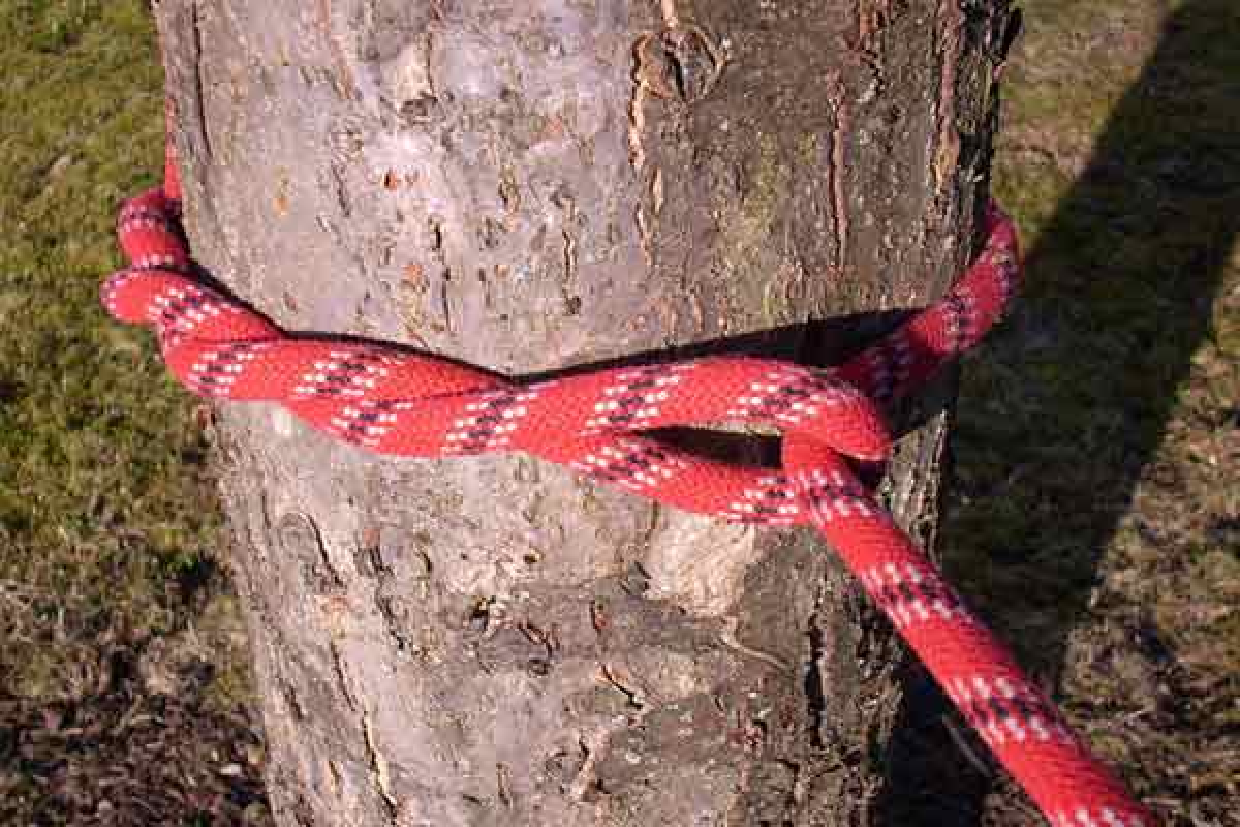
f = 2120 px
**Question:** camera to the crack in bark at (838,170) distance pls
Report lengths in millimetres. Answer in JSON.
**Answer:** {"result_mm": 565}

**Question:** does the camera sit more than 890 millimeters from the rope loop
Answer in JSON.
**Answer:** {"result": false}

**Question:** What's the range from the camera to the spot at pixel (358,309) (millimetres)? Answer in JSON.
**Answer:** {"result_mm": 580}

